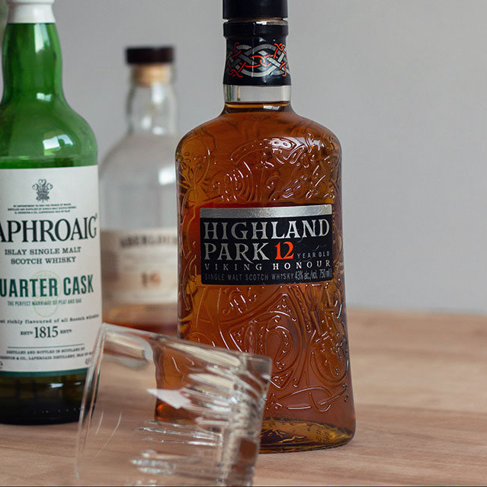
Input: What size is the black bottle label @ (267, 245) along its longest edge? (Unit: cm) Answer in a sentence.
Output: Taking its longest dimension, the black bottle label @ (267, 245) measures about 7 centimetres.
